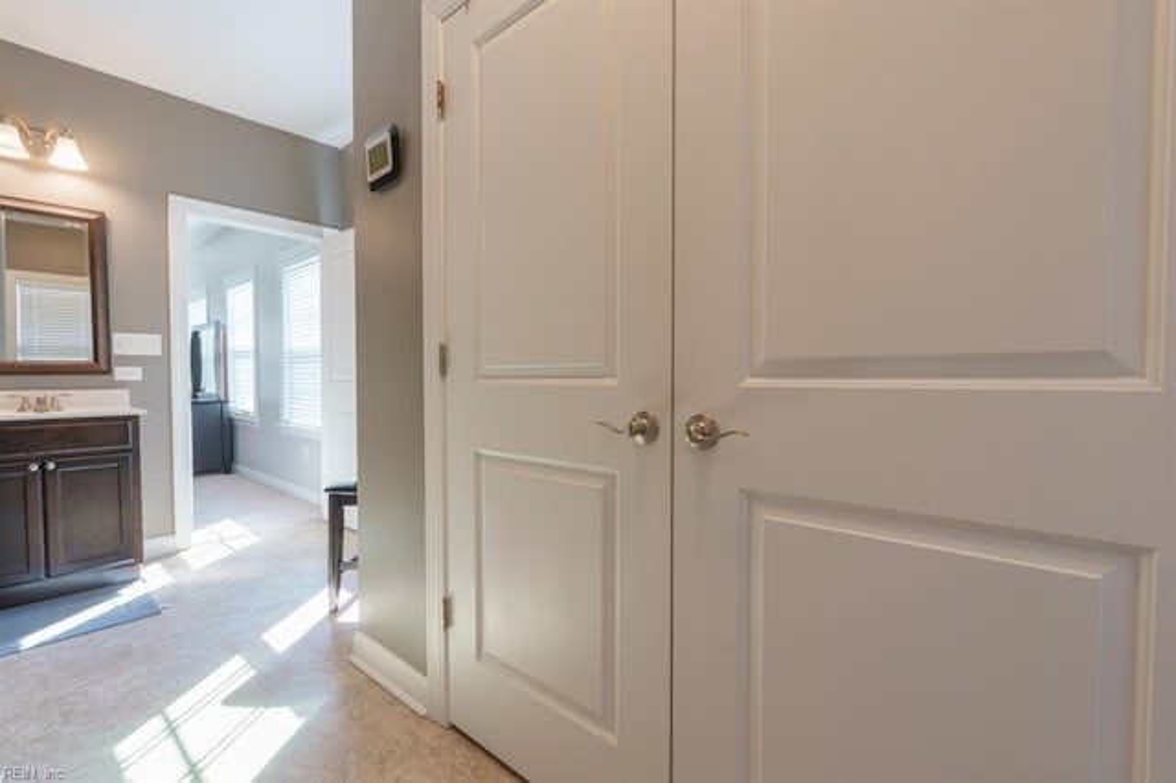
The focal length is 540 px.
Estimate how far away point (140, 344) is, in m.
3.088
